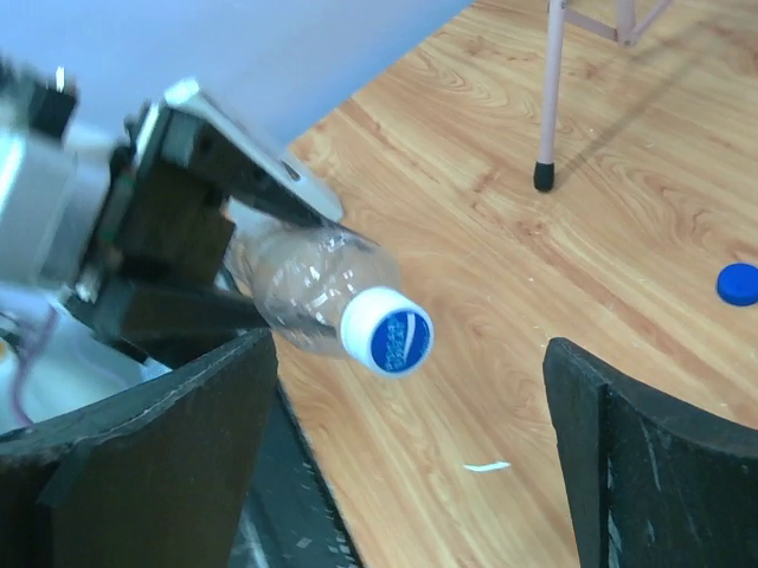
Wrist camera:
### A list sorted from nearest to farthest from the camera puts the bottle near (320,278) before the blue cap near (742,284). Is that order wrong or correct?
Correct.

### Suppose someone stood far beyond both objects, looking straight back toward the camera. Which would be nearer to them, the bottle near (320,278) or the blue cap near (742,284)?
The blue cap.

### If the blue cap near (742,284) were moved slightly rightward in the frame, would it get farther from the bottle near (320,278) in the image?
Yes.

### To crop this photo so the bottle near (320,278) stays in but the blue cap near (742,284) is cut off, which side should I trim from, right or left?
Right.

